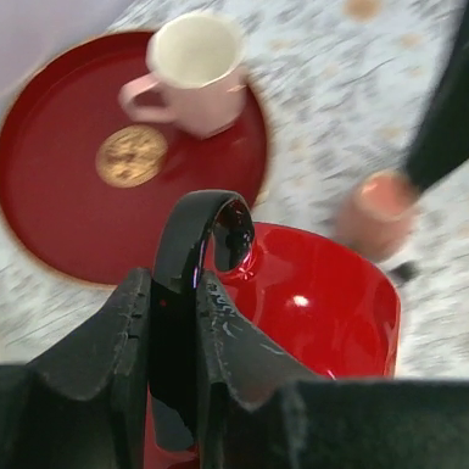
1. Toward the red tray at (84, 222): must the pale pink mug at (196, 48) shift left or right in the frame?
left
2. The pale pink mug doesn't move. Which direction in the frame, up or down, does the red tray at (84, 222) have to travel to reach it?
up
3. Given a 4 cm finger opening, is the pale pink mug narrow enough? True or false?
false
